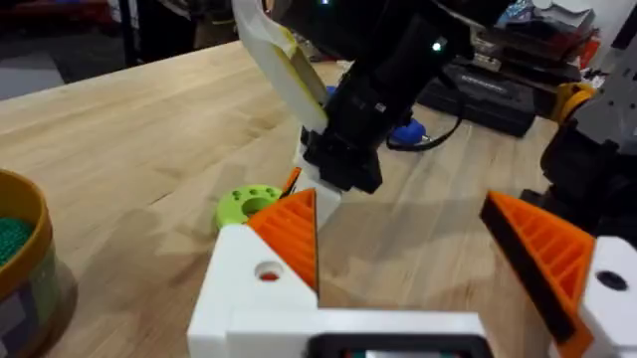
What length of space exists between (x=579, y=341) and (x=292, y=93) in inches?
8.42

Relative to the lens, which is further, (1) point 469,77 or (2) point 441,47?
(1) point 469,77

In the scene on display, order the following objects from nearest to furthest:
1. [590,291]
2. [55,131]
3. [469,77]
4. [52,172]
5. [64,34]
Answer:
[590,291]
[52,172]
[55,131]
[469,77]
[64,34]

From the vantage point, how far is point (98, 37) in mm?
2738

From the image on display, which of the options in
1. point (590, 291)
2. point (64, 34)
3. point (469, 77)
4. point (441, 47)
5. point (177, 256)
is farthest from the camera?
point (64, 34)

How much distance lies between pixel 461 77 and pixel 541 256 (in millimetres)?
766

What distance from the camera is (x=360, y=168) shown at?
27.5cm

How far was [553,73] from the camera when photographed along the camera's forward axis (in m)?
1.024

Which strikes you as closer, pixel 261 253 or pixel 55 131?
pixel 261 253

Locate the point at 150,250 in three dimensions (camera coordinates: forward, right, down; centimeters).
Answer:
(34.4, -15.6, 6.4)

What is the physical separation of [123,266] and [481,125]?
2.182 feet

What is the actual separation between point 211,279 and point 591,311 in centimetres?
10.4

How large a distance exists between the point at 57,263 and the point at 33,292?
106 millimetres

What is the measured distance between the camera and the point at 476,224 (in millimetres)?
462

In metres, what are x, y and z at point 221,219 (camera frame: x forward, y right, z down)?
(0.366, -0.095, 0.037)

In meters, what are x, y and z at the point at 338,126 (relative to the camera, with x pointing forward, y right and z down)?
(0.279, 0.018, -0.043)

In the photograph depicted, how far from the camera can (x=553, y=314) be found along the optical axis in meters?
0.113

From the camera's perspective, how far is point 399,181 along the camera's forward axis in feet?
1.681

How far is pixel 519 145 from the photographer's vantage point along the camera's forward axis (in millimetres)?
676

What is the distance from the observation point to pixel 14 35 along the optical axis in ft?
8.239

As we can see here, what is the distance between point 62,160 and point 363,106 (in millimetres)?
371

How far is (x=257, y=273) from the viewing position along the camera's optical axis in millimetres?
109

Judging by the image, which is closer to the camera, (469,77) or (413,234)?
(413,234)
